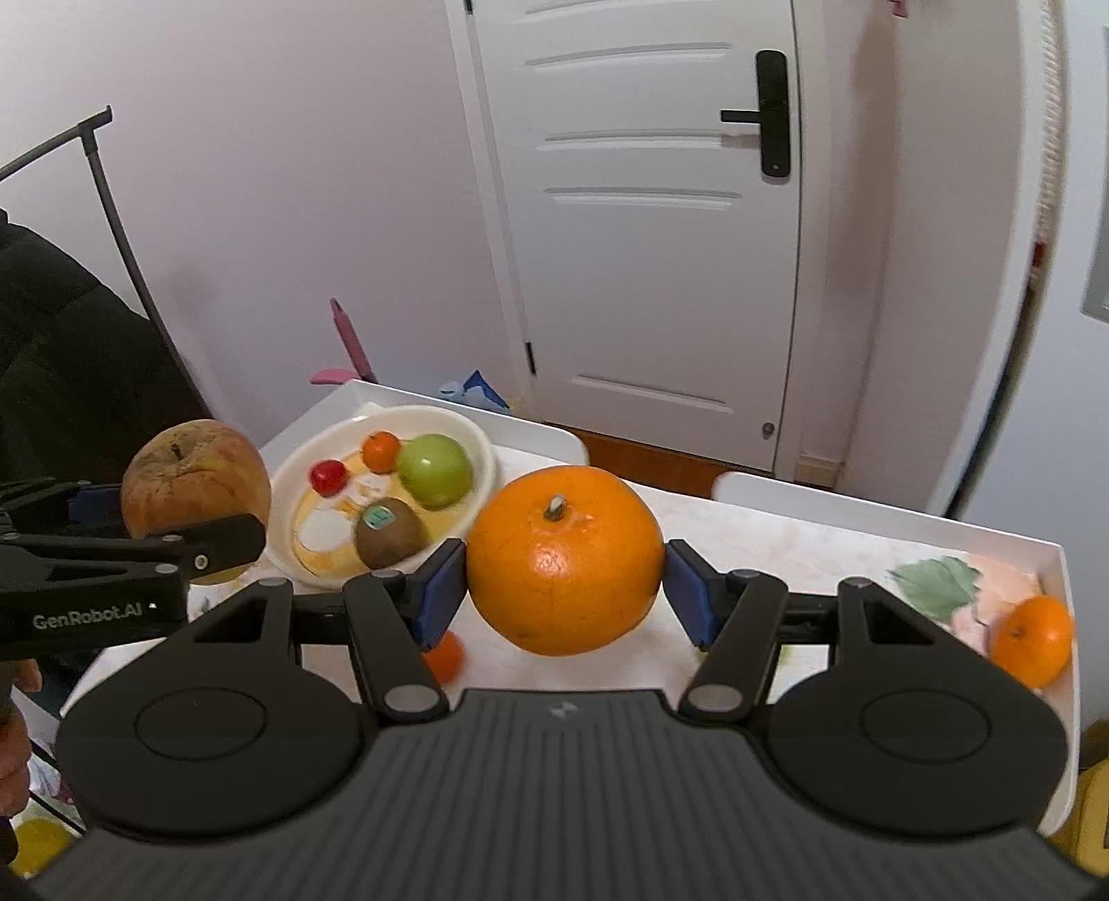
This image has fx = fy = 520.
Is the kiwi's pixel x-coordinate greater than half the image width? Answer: no
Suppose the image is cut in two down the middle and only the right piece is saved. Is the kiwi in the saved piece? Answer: no
